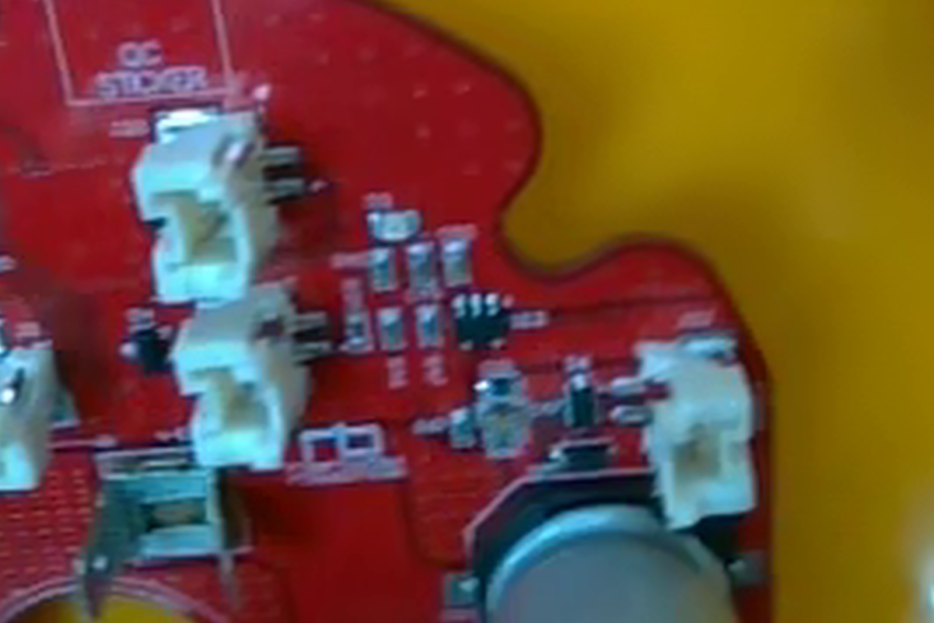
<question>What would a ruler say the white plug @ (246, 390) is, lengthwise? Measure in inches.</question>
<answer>Around 0.4 inches</answer>
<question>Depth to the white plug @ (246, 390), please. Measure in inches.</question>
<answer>Around 3.4 inches</answer>
